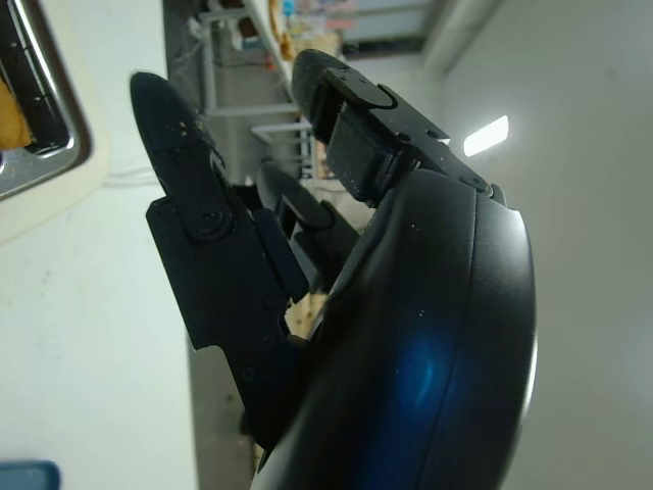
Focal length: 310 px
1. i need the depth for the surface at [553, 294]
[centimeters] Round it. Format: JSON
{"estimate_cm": 239}
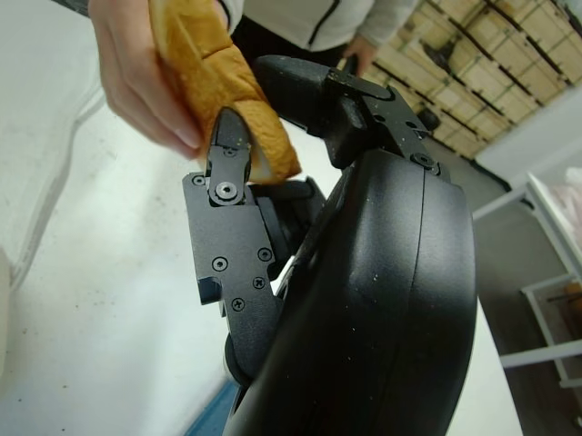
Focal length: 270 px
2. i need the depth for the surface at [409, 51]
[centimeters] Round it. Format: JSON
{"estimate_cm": 275}
